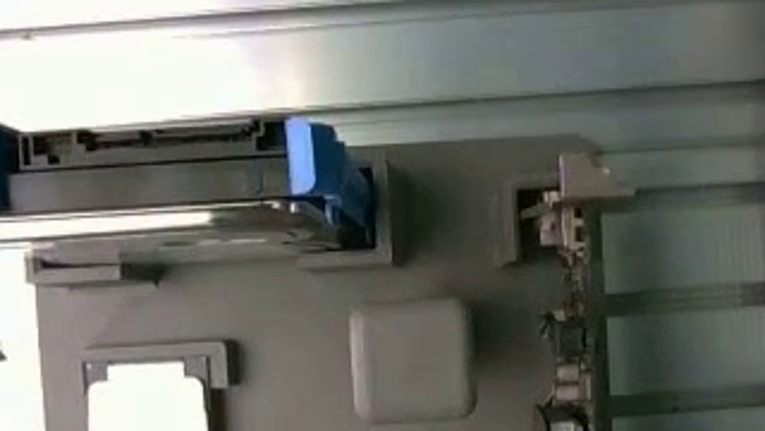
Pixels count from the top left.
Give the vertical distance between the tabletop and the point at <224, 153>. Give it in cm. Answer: 15.4 cm
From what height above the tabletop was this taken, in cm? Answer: 36.7 cm
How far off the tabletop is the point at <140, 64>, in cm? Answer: 0.0 cm
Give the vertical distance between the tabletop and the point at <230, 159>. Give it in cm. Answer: 15.5 cm
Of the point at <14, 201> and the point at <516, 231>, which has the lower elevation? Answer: the point at <516, 231>
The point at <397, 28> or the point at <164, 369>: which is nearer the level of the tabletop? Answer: the point at <397, 28>
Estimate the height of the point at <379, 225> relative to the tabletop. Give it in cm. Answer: 4.3 cm
